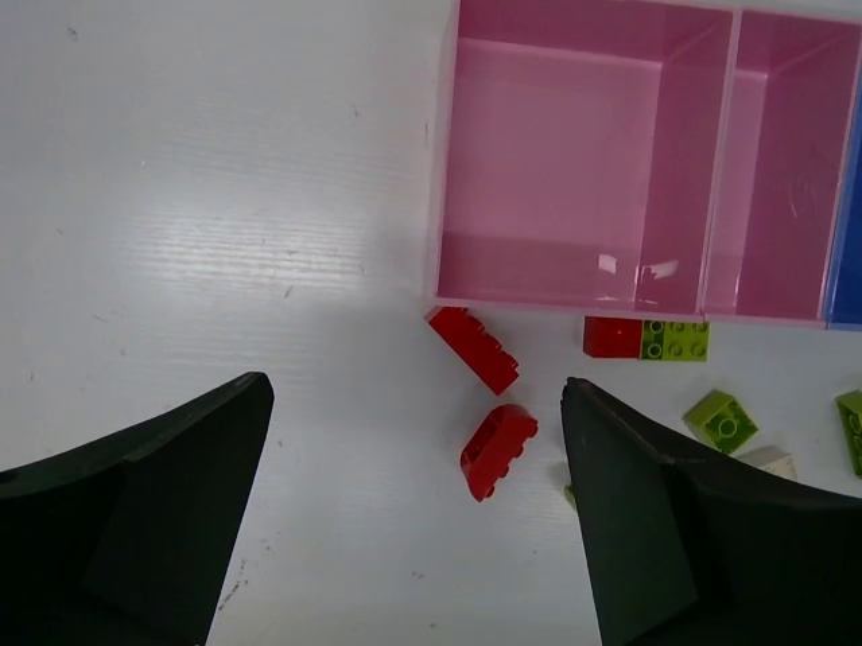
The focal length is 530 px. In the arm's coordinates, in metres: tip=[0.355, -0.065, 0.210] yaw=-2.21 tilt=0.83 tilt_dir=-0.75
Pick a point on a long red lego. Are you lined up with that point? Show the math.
Long red lego: at (462, 330)
Spot straight below the gripper: (386, 334)
Gap right in the image ≈ 0.044 m
Gap up in the image ≈ 0.004 m
Image right, in the arm's axes = (cos(yaw), sin(yaw)) = (cos(-2.21), sin(-2.21)) = (-0.597, -0.803)
Image up, in the arm's axes = (-sin(yaw), cos(yaw)) = (0.803, -0.597)
Move = gap right * image right + gap up * image up = 0.044 * (-0.597, -0.803) + 0.004 * (0.803, -0.597) = (-0.023, -0.038) m
Goal = tip + move = (0.355, -0.065) + (-0.023, -0.038) = (0.332, -0.103) m
Distance to move = sqrt((-0.023)^2 + (-0.038)^2) = 0.044 m
Lined up (within 0.02 m)? 0.044 >= 0.02, so no
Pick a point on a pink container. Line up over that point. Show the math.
Pink container: at (594, 111)
Spot straight below the gripper: (386, 334)
Gap right in the image ≈ 0.134 m
Gap up in the image ≈ 0.145 m
Image right, in the arm's axes = (cos(yaw), sin(yaw)) = (cos(-2.21), sin(-2.21)) = (-0.597, -0.803)
Image up, in the arm's axes = (-sin(yaw), cos(yaw)) = (0.803, -0.597)
Move = gap right * image right + gap up * image up = 0.134 * (-0.597, -0.803) + 0.145 * (0.803, -0.597) = (0.036, -0.194) m
Goal = tip + move = (0.355, -0.065) + (0.036, -0.194) = (0.391, -0.259) m
Distance to move = sqrt(0.036^2 + (-0.194)^2) = 0.197 m
Lined up before the move (within 0.02 m)? 0.197 >= 0.02, so no
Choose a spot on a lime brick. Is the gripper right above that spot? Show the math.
Lime brick: at (719, 423)
Spot straight below the gripper: (386, 334)
Gap right in the image ≈ 0.223 m
Gap up in the image ≈ -0.060 m
Image right, in the arm's axes = (cos(yaw), sin(yaw)) = (cos(-2.21), sin(-2.21)) = (-0.597, -0.803)
Image up, in the arm's axes = (-sin(yaw), cos(yaw)) = (0.803, -0.597)
Move = gap right * image right + gap up * image up = 0.223 * (-0.597, -0.803) + (-0.060) * (0.803, -0.597) = (-0.181, -0.143) m
Goal = tip + move = (0.355, -0.065) + (-0.181, -0.143) = (0.174, -0.208) m
Distance to move = sqrt((-0.181)^2 + (-0.143)^2) = 0.231 m
Lined up (within 0.02 m)? 0.231 >= 0.02, so no
